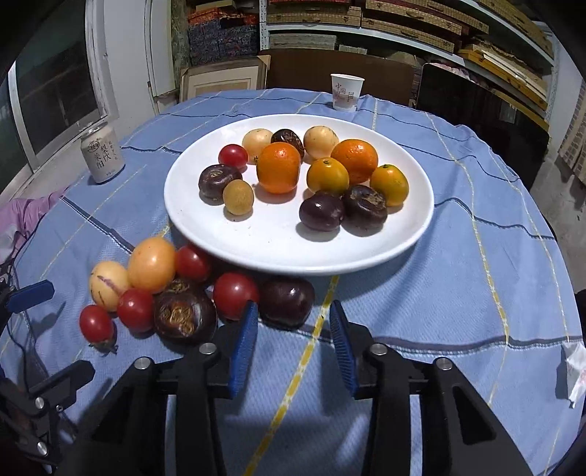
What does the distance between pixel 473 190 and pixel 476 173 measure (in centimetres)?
7.8

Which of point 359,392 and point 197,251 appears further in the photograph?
point 197,251

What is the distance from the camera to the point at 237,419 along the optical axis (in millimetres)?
97

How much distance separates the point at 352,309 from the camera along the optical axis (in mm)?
144

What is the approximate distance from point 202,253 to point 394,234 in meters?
0.142

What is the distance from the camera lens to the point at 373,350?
0.075 metres

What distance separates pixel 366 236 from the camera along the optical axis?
0.572 ft

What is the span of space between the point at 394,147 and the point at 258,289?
226mm

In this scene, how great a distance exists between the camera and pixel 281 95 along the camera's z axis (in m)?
0.500

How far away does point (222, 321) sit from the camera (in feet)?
0.453

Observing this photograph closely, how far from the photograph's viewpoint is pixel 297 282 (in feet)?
0.428

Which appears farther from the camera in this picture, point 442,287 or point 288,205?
point 288,205

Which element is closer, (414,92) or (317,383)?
(317,383)

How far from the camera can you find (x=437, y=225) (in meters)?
0.186

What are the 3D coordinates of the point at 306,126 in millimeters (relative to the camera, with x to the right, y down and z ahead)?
(16, -170, 277)

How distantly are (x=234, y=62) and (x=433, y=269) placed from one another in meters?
1.500

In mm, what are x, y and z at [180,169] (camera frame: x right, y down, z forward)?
(-114, -80, 194)

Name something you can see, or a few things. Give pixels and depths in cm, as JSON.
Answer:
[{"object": "dark plum", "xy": [288, 297], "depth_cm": 12.6}, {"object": "white plate", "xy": [278, 253], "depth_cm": 16.4}]
